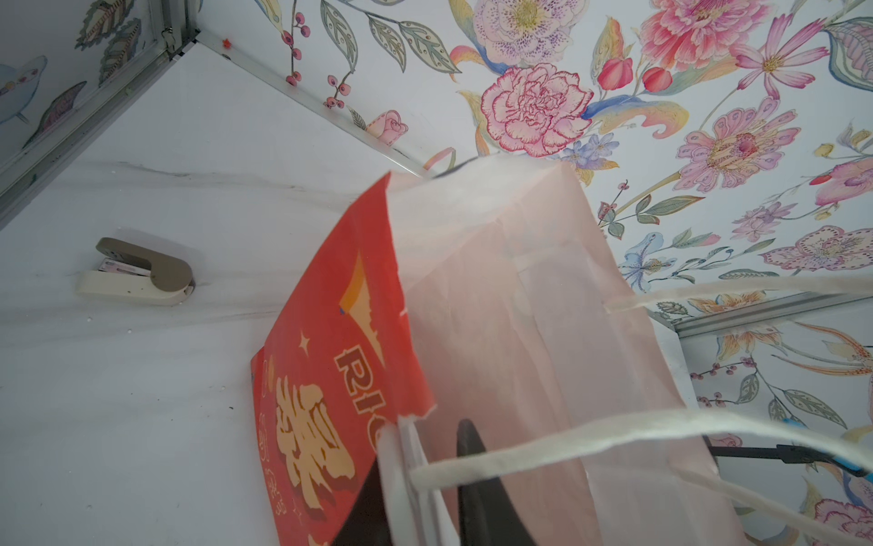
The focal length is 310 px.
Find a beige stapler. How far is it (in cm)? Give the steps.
Pixel: (150, 277)
Edges: (133, 302), (141, 247)
Size in the image = √((141 - 133)² + (302 - 247)²) = 56 px
True size ≈ 4.0 cm
Depth = focal length × true size / size in the image = 310 × 4.0 / 56 = 22.1 cm
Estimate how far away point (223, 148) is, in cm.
33.2
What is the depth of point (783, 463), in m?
0.637
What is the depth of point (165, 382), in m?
0.237
